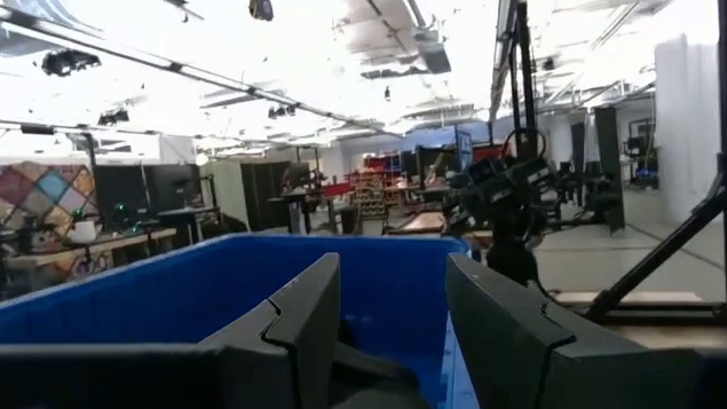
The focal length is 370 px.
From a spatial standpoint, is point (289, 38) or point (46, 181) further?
point (289, 38)

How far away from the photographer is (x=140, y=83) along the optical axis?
185.38 inches

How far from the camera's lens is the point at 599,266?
12.548 ft

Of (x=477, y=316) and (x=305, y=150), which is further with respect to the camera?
(x=305, y=150)

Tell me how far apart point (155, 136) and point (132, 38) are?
1.376 metres

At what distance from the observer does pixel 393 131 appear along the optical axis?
6356 mm

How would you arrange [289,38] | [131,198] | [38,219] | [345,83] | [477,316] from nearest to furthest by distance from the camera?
[477,316] < [38,219] < [131,198] < [289,38] < [345,83]

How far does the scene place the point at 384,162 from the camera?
638.3 centimetres

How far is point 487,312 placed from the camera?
0.079m

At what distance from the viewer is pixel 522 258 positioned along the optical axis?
2.358 ft

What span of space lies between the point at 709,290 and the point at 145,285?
4076mm

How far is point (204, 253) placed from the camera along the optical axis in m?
0.602

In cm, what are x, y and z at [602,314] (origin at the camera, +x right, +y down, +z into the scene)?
(45.3, 20.8, 68.8)

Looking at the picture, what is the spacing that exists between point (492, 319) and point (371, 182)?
6258 mm

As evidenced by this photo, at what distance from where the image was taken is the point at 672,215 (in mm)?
4639

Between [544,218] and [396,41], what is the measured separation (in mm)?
5675

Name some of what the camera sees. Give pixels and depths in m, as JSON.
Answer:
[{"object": "bin", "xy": [227, 284], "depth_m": 0.659}]

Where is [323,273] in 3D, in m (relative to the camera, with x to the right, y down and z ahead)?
(-0.009, 0.016, 0.088)
